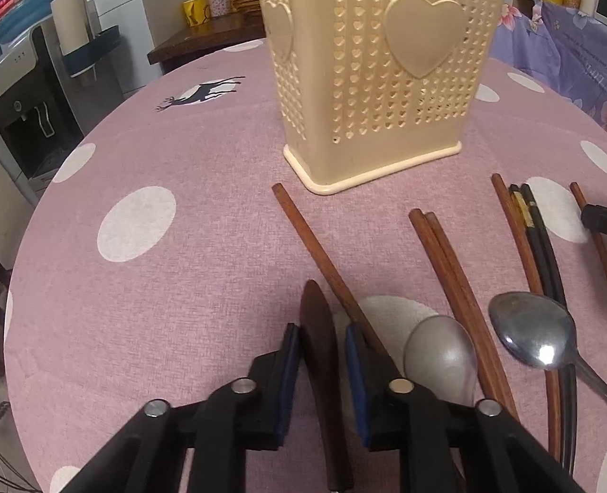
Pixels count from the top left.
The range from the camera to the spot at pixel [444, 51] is 11.9 centimetres.
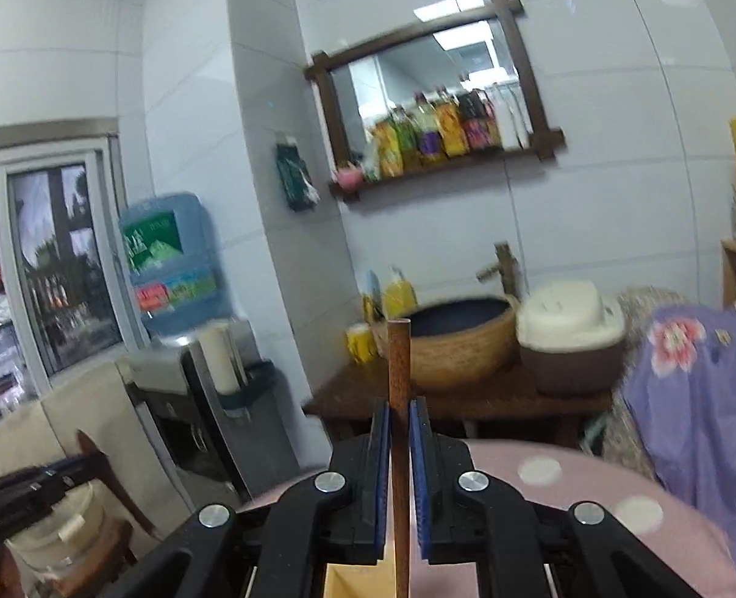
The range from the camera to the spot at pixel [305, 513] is 6.2 centimetres.
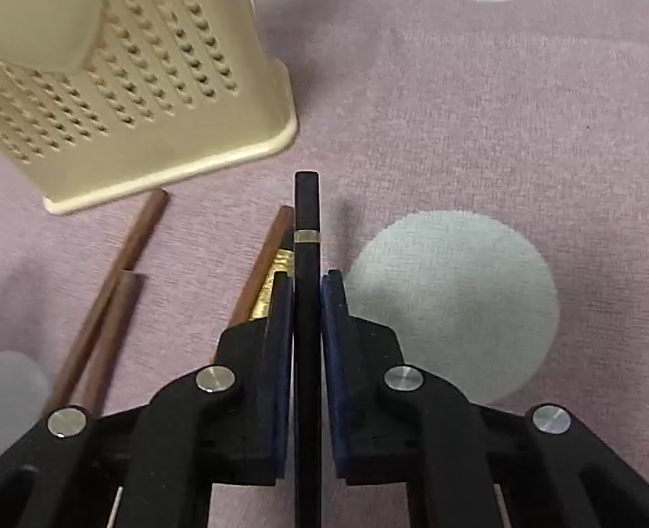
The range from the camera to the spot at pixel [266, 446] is 7.1 centimetres.
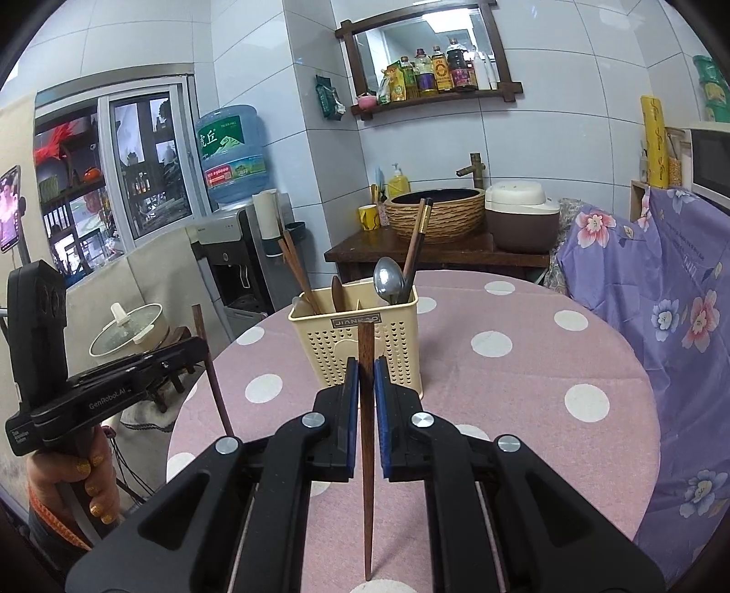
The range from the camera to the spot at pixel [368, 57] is 98.9 centimetres.
